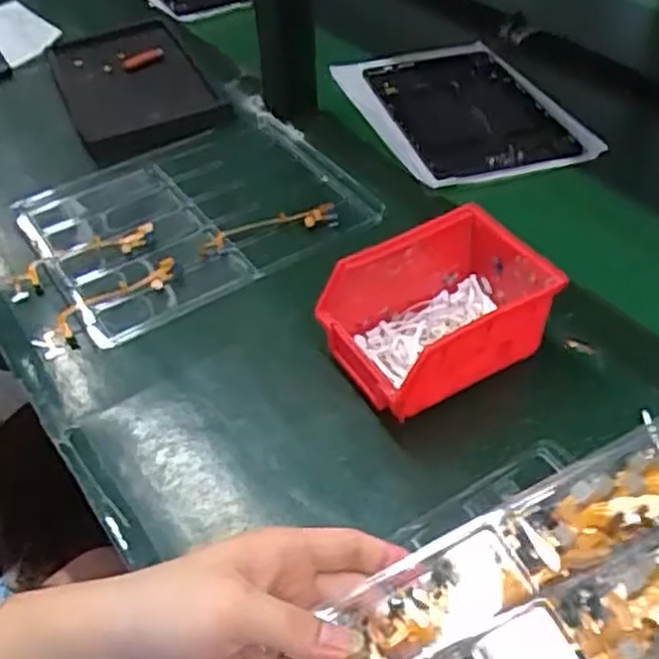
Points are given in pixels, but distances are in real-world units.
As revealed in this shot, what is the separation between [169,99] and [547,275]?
0.558 metres

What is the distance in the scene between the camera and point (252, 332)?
592 mm

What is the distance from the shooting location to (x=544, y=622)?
319 millimetres

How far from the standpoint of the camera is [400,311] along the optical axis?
580 mm

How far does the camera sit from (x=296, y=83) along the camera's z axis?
1.090 meters

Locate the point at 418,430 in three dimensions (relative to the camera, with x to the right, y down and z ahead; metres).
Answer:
(0.060, 0.068, 0.505)

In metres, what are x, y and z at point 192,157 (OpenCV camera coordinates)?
(-0.139, -0.175, 0.783)

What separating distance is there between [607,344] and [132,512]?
1.164 feet

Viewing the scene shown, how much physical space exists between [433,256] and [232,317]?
169mm

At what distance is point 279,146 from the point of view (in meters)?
0.796

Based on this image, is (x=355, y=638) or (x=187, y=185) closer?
(x=355, y=638)

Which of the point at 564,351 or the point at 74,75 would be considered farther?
the point at 74,75

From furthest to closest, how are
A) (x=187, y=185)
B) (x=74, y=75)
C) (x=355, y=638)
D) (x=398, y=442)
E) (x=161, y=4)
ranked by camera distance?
(x=161, y=4)
(x=74, y=75)
(x=187, y=185)
(x=398, y=442)
(x=355, y=638)

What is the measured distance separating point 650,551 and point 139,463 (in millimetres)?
328

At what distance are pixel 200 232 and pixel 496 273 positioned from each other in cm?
27.6

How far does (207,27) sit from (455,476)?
0.857 metres

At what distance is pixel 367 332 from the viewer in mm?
573

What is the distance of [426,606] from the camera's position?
0.333m

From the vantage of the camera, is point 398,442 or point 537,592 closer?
point 537,592

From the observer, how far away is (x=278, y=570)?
34.4cm

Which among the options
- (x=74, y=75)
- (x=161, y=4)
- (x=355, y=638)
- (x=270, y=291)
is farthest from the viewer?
(x=161, y=4)

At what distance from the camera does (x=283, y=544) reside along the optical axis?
0.345 meters

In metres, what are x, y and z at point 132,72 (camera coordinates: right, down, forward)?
(-0.240, -0.314, 0.945)
